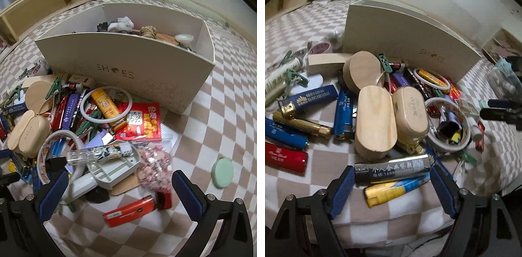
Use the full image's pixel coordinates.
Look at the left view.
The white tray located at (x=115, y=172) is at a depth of 0.128 m.
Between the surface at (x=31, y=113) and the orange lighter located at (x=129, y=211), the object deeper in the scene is the surface at (x=31, y=113).
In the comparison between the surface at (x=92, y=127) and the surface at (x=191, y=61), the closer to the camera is the surface at (x=191, y=61).
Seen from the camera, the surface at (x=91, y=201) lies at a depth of 0.144 m.
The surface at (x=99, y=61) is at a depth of 0.161 m.
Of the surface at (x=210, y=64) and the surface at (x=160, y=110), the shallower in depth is the surface at (x=210, y=64).
